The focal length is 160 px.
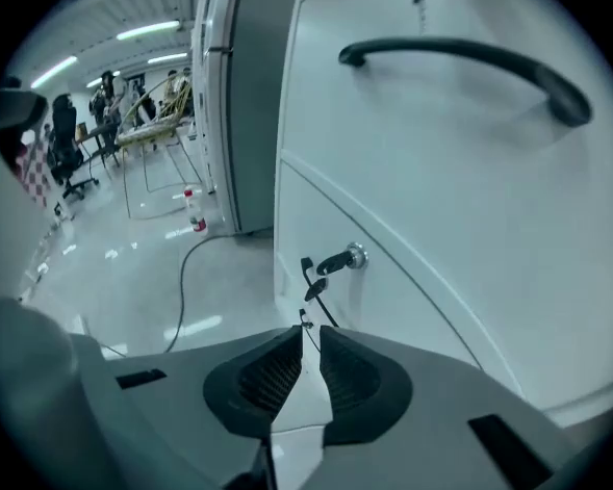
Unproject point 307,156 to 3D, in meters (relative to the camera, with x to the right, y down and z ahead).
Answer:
(0.001, -0.083, 0.136)

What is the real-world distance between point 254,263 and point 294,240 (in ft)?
1.421

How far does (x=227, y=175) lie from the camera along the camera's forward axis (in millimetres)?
454

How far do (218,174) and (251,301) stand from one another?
1.397 feet

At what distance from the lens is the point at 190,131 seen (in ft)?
4.252

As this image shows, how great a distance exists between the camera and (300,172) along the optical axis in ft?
0.502

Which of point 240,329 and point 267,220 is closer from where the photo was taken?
point 240,329

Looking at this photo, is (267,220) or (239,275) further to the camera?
(267,220)

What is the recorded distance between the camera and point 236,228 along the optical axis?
2.039ft

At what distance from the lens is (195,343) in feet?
1.174

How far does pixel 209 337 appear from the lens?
0.382 meters

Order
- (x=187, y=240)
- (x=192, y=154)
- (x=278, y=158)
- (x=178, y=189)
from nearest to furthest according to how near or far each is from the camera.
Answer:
(x=278, y=158)
(x=187, y=240)
(x=178, y=189)
(x=192, y=154)

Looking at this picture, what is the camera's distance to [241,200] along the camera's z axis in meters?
0.550

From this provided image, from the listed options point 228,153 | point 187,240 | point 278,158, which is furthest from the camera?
point 187,240

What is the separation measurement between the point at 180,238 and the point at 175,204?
1.195 ft

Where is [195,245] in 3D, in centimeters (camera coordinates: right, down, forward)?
(-49.7, -0.1, 61.5)

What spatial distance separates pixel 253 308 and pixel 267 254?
239 mm

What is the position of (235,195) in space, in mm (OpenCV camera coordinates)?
(-254, -180, 521)

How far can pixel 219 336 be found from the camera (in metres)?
0.390

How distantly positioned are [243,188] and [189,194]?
0.231m

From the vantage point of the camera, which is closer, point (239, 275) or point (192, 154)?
point (239, 275)

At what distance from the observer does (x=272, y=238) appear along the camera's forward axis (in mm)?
711

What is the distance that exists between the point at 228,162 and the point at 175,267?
1.497 feet
